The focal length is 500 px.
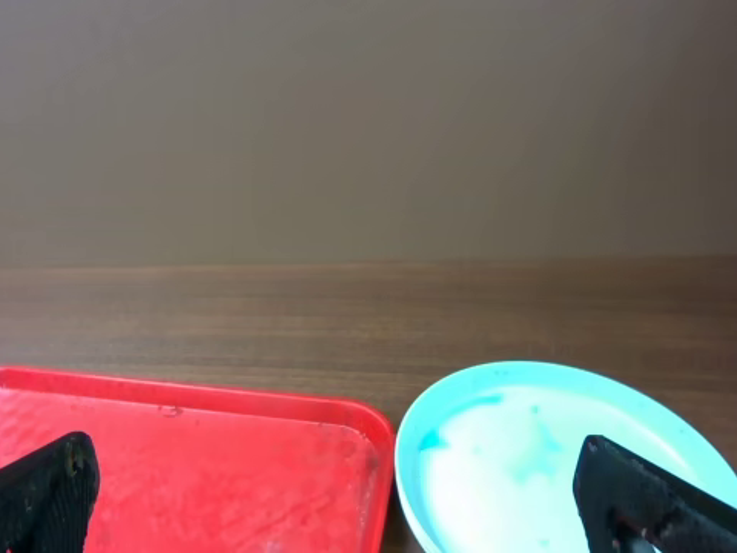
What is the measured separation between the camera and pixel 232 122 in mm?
574

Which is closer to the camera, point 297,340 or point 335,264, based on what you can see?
point 297,340

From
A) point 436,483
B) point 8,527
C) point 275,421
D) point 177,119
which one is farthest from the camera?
point 177,119

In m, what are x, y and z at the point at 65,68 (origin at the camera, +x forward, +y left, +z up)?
(0.566, 0.361, 0.248)

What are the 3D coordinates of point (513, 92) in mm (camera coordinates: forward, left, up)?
(527, -150, 191)

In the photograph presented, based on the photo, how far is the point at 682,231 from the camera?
0.57 metres

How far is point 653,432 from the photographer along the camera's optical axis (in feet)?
1.07

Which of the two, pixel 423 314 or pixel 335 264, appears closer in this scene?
pixel 423 314

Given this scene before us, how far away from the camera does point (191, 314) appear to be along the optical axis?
1.770 ft

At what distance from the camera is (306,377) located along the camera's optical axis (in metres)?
0.43

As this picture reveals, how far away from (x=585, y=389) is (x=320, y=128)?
1.260 ft

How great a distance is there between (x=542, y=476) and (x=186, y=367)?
0.31 meters

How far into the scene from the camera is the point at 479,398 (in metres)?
0.36

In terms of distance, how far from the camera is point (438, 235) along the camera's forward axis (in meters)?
0.61

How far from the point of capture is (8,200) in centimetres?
65.7

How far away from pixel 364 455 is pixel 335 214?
1.107 ft

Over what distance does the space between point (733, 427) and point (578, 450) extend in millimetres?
117
